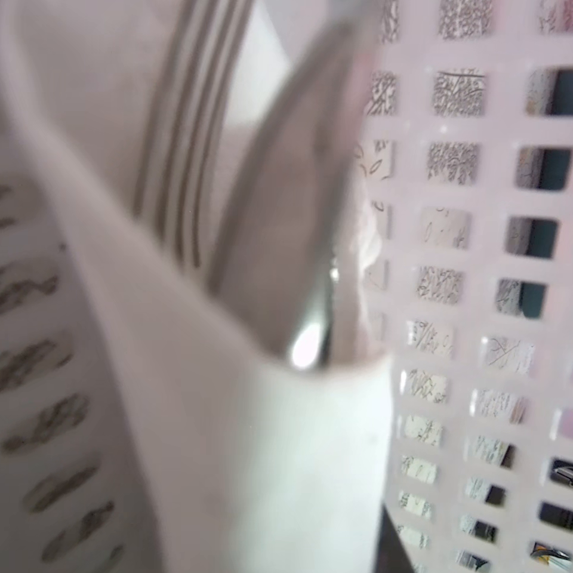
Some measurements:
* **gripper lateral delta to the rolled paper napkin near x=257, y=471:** Left 0.8cm
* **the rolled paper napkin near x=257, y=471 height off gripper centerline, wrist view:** Up 3.9cm
